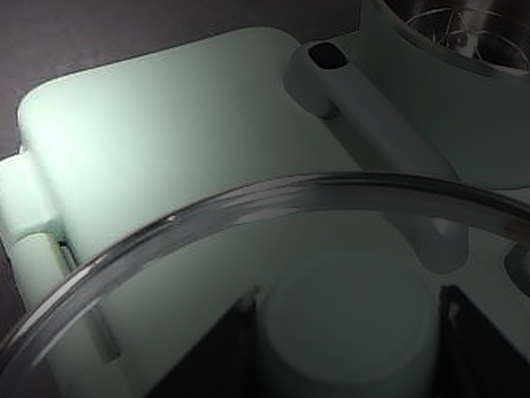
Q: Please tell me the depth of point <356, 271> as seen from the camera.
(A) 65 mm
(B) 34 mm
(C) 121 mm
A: C
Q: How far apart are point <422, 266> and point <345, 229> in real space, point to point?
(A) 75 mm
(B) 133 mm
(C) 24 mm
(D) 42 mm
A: D
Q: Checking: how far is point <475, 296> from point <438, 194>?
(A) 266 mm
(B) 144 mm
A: B
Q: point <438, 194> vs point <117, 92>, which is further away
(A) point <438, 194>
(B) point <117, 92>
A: B
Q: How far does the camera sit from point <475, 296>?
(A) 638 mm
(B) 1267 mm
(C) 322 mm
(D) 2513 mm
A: C
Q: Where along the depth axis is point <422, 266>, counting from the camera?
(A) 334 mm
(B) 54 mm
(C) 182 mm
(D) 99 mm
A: A
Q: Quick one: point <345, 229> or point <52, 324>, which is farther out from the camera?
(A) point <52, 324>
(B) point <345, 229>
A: B
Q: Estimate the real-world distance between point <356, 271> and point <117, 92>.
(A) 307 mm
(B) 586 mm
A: A
